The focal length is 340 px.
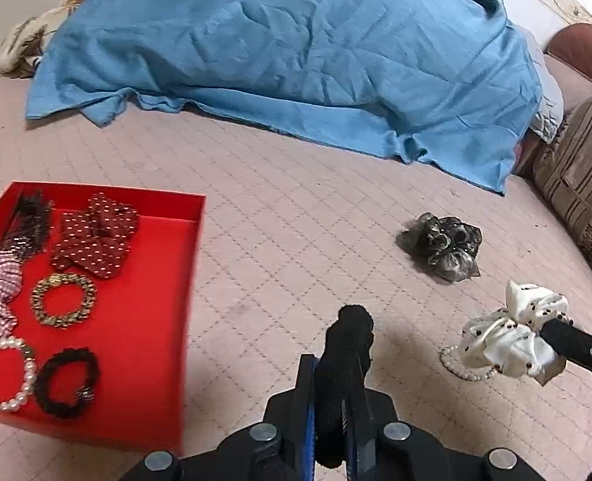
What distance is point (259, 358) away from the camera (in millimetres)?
257

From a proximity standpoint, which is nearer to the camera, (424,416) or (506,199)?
(424,416)

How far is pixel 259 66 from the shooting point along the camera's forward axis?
1.673 feet

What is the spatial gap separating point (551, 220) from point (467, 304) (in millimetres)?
467

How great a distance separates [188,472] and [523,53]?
0.86 m

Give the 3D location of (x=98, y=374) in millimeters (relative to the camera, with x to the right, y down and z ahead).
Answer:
(-145, 91, 202)

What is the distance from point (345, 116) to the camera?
571 millimetres

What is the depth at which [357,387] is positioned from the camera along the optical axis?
94 millimetres

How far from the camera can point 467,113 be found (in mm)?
599

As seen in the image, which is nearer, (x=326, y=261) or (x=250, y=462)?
(x=250, y=462)

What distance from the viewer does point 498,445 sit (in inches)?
9.00

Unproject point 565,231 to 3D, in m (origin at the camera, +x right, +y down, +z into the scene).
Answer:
(0.607, -0.039, 0.598)

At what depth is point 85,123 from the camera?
1.447ft

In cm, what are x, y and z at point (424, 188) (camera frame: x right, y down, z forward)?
(20.7, -8.9, 52.3)

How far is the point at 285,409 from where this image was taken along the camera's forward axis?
0.09 m

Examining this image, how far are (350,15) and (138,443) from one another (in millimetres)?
620

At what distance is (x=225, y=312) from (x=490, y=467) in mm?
251

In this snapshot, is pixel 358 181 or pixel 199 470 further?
pixel 358 181

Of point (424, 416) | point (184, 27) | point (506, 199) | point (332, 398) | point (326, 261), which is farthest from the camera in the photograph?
point (506, 199)

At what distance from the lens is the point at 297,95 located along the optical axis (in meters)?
0.55

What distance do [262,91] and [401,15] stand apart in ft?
0.91

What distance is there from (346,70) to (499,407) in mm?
536

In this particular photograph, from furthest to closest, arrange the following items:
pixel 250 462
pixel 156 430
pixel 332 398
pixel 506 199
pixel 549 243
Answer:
pixel 506 199 > pixel 549 243 > pixel 156 430 > pixel 332 398 > pixel 250 462
